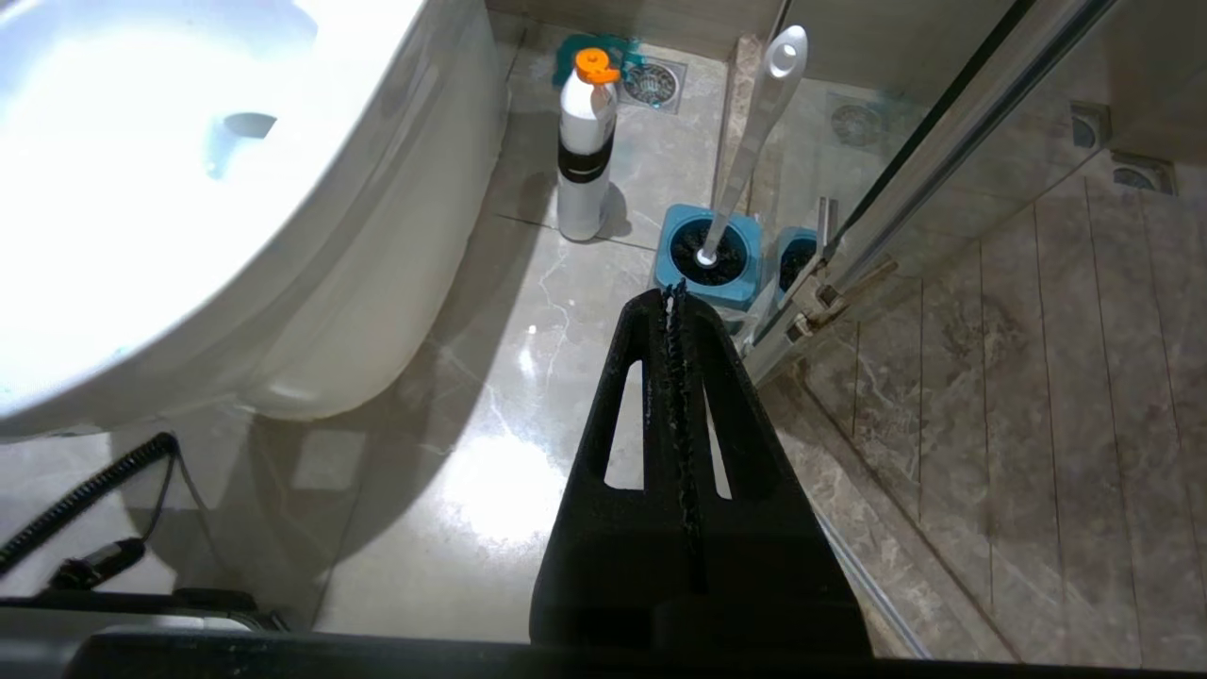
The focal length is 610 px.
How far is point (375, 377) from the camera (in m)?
0.663
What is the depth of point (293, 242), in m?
0.361
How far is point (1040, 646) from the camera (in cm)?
62.5
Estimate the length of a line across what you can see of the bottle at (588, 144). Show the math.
True size ≈ 5.8 cm
Edges: (559, 141), (612, 147)
Size in the image = √((612 - 559)² + (147 - 141)²) = 53 px
